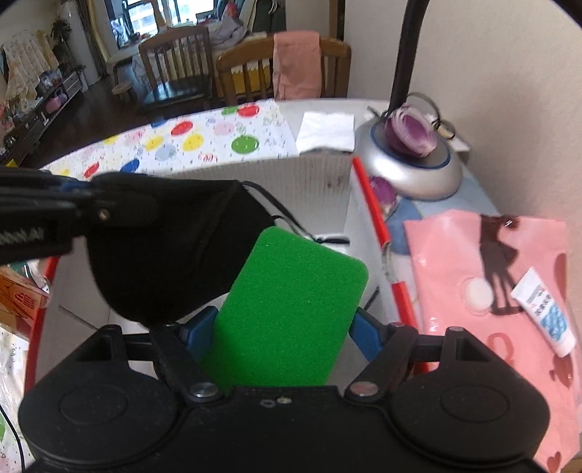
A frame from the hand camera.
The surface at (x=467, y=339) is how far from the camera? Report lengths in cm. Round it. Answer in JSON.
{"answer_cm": 8}
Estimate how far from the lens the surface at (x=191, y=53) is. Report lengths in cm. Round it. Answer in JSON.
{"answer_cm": 122}
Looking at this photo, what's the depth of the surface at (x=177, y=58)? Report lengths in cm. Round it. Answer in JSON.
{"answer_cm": 124}
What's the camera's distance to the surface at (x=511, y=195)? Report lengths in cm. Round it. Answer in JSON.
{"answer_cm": 31}
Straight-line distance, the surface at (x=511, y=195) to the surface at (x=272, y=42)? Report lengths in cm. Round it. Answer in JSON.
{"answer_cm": 78}
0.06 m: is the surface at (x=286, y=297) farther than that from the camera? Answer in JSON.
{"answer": true}
